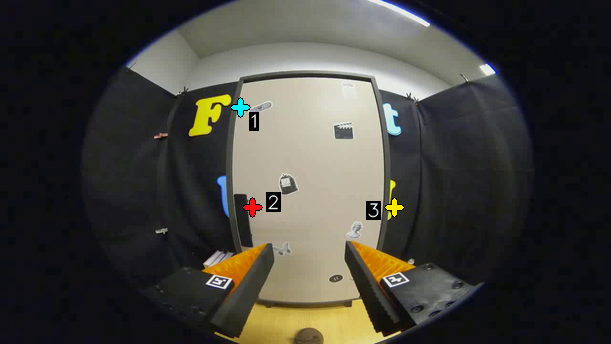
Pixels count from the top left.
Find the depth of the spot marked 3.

90.2 cm

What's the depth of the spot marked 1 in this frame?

36.0 cm

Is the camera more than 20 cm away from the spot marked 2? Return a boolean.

true

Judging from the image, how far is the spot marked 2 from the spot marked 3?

89.1 cm

